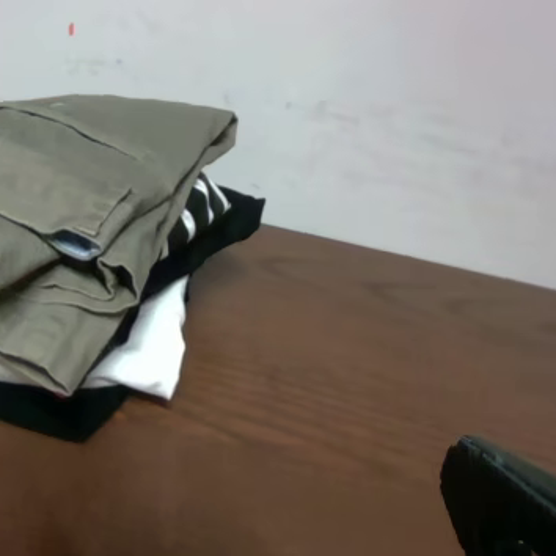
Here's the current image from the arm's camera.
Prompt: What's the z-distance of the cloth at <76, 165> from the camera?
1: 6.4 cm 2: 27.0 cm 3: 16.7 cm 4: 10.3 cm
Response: 2

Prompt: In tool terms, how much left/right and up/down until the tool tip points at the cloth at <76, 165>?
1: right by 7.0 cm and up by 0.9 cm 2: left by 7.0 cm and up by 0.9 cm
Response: 2

